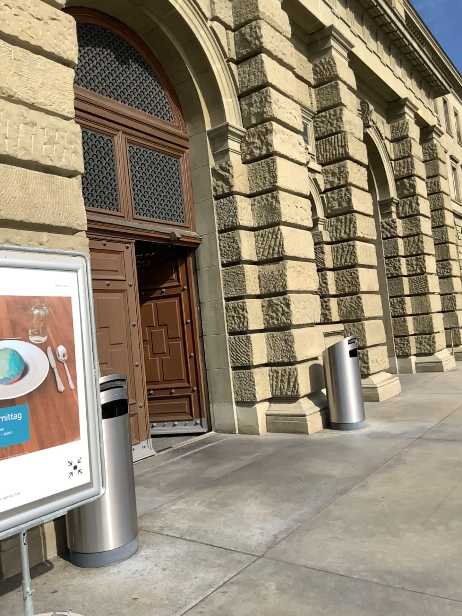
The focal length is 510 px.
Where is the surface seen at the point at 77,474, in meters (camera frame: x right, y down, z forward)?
(-0.84, 0.95, 2.80)

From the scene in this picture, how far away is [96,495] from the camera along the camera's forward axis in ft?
9.60

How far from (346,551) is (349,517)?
0.49 m

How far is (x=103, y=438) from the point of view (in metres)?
2.96

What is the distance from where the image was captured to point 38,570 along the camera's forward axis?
132 inches

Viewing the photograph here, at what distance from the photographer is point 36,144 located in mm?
4160

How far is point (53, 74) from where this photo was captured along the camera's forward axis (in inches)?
174

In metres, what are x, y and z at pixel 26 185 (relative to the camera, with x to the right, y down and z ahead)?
(-1.62, -0.92, 4.05)

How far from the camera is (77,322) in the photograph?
2.88 meters

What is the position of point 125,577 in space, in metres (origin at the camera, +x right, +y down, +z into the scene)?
(-0.65, 1.70, 3.15)

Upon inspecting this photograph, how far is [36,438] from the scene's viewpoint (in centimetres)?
263

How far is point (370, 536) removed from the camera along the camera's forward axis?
3500mm

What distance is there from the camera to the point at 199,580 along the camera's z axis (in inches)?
121

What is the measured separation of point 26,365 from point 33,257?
59cm
